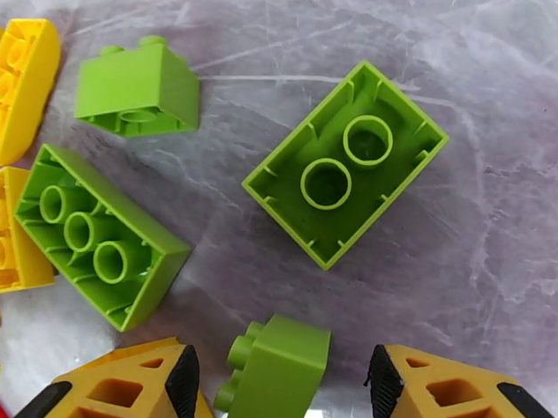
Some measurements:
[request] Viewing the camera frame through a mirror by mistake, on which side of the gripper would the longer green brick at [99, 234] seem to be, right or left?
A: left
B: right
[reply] B
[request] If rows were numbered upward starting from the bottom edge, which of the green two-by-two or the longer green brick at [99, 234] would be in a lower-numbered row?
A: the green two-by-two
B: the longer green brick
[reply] B
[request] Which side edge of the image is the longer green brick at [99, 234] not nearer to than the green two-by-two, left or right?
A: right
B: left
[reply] A
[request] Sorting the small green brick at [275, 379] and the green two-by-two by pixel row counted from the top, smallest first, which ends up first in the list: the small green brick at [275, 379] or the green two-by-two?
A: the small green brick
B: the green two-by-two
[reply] B
